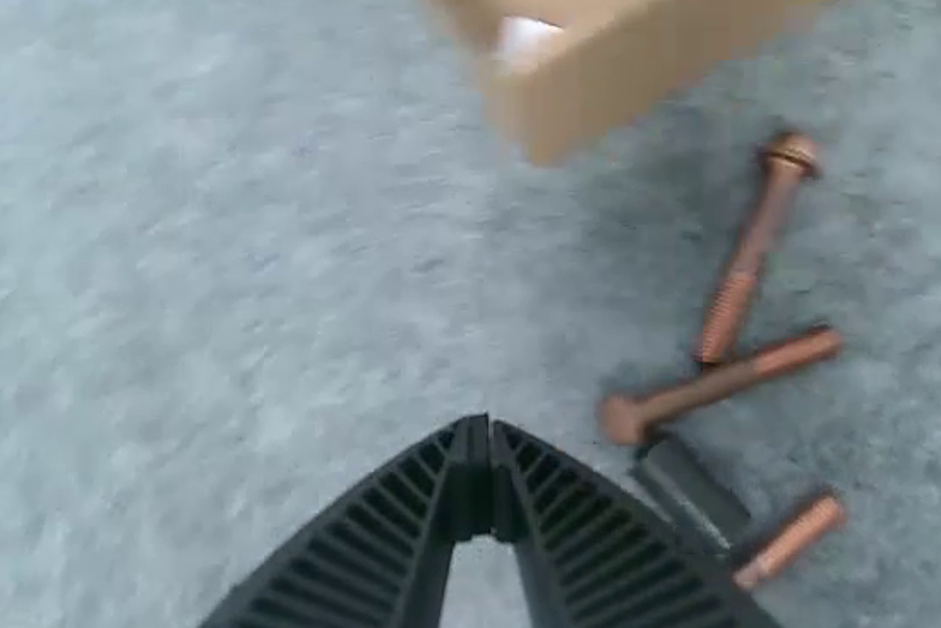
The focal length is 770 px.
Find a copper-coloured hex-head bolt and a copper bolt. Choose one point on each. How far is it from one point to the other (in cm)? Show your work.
Copper-coloured hex-head bolt: at (791, 162), depth ≈ 23.6 cm
Copper bolt: at (825, 513), depth ≈ 22.2 cm
Offset in the image plane ≈ 10.3 cm
Depth offset = 23.6 - 22.2 = 1.4 cm
Distance = √(offset in the image plane² + depth offset²) = √(10.3² + 1.4²) = 10.4 cm
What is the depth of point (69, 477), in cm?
26.2
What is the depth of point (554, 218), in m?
0.257
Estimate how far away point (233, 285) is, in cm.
26.7
